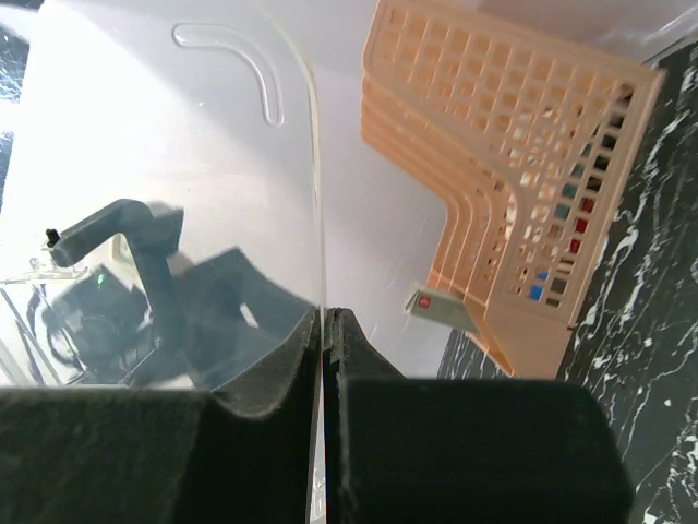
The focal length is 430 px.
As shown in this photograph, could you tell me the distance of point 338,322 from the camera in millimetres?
122

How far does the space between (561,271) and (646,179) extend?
10.7 cm

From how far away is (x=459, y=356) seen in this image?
2.402ft

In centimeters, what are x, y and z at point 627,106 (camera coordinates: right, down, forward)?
(26.3, -15.1, 40.1)

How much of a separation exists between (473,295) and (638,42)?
0.980ft

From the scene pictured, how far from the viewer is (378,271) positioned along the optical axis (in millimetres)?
846

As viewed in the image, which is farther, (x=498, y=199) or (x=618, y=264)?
(x=498, y=199)

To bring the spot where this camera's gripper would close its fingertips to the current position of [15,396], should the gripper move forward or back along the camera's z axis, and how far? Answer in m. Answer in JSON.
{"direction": "back", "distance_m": 0.116}

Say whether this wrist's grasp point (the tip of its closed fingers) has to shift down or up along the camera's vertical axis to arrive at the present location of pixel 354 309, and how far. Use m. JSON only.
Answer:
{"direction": "down", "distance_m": 0.070}

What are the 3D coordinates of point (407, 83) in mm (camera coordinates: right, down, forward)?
(54, -172, 404)

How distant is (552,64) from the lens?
0.399 m

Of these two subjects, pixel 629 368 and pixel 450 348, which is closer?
pixel 629 368

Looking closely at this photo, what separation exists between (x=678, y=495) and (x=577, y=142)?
0.296 metres

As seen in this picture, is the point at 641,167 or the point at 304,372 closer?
the point at 304,372

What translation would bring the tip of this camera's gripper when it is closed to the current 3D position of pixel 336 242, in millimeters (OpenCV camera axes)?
(-18, -62, 695)

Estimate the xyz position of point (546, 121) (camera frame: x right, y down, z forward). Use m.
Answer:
(0.187, -0.137, 0.403)

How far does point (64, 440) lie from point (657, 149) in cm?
46.4

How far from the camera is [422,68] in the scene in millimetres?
404

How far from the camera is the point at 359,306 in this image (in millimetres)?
856

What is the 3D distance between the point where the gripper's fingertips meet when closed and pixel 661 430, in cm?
26.9

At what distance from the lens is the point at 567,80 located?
15.76 inches

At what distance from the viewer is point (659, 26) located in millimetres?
395

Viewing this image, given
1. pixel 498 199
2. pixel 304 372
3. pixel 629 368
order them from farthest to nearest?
pixel 498 199 > pixel 629 368 > pixel 304 372

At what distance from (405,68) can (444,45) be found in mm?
42

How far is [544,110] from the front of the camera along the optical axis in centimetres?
40.3

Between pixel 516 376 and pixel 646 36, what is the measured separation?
1.158 ft

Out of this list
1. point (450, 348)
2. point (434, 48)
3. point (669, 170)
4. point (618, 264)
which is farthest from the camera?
point (450, 348)
